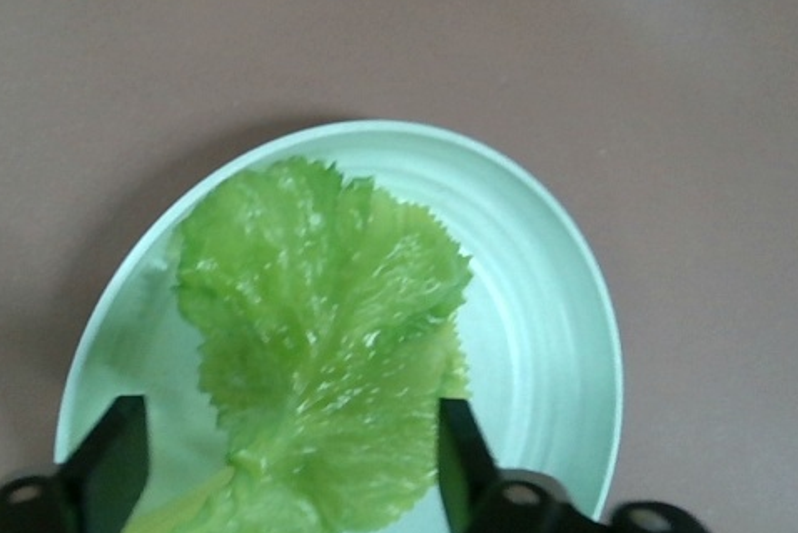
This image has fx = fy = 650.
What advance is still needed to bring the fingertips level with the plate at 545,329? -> Still 0.079m.
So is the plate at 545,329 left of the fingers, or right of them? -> Looks like right.
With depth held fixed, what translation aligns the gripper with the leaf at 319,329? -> 0.006m right and 0.020m up, then it's aligned.
